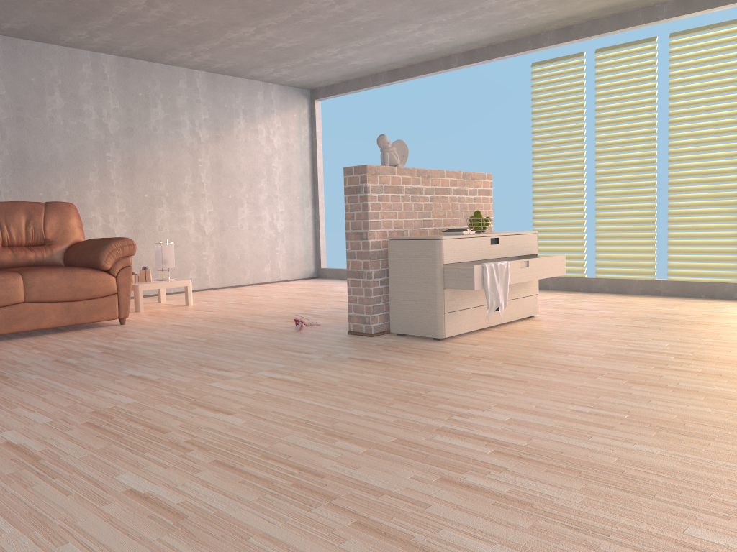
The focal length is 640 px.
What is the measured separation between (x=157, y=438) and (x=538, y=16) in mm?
4967

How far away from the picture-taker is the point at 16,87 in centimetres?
577

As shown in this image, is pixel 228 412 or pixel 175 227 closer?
pixel 228 412

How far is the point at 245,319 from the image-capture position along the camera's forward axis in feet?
16.0

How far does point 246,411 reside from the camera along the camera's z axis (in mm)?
2423

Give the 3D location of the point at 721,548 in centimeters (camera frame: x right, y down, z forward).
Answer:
(73, 57, 133)

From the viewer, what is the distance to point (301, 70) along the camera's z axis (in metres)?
7.29

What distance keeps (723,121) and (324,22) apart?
3.41 m

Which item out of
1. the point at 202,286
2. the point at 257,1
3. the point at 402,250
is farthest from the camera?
the point at 202,286

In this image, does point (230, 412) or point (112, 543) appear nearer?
point (112, 543)

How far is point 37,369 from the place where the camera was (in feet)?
10.8

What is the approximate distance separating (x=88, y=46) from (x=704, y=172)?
18.6 ft

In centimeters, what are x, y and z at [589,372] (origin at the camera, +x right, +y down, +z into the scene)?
(99, 44, 287)

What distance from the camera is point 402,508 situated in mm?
1557

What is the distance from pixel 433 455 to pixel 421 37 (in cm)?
507

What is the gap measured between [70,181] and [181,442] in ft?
16.0

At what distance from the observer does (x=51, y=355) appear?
12.0ft

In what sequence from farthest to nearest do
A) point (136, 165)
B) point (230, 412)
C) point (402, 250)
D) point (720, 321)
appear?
point (136, 165) > point (720, 321) > point (402, 250) > point (230, 412)

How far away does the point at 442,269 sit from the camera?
3.70m

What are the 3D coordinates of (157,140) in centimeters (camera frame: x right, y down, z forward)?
(-224, -144, 680)

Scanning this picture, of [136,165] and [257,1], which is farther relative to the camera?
[136,165]

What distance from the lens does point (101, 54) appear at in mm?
6322

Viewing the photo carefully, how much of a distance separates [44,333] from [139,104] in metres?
3.06
